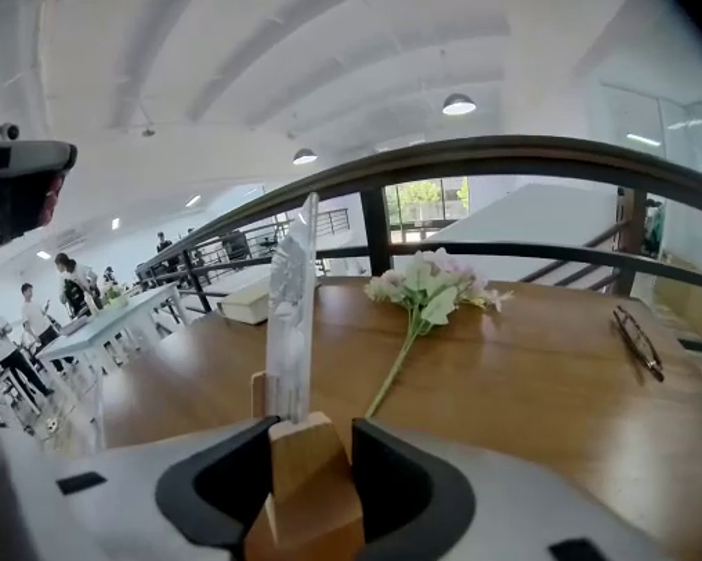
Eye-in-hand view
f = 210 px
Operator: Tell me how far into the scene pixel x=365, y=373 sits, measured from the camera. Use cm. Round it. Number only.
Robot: 22
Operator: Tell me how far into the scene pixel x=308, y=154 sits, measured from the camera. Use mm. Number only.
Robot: 3990
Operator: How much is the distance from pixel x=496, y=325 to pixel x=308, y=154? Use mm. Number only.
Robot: 4695
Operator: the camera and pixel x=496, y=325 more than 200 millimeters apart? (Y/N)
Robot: Y
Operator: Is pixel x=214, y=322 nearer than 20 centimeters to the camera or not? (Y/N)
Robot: N
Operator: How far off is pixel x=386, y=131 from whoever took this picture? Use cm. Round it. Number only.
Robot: 539
